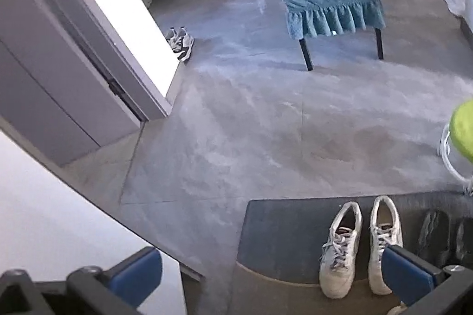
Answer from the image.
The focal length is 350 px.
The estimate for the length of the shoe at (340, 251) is 28.0 cm.
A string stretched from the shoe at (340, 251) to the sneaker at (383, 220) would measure 16.7 cm.
